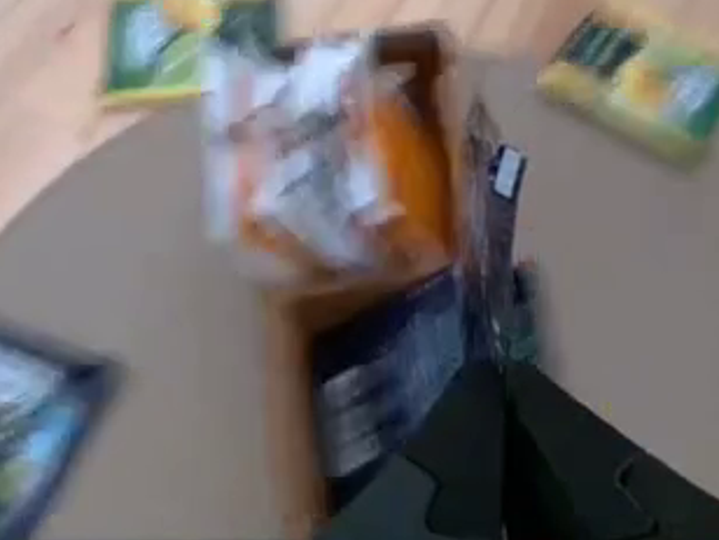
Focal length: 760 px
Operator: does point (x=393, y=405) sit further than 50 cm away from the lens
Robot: no
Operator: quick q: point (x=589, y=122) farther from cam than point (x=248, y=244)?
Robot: yes
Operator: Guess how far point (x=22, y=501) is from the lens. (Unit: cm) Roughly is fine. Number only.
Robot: 25
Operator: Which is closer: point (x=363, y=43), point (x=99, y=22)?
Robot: point (x=363, y=43)
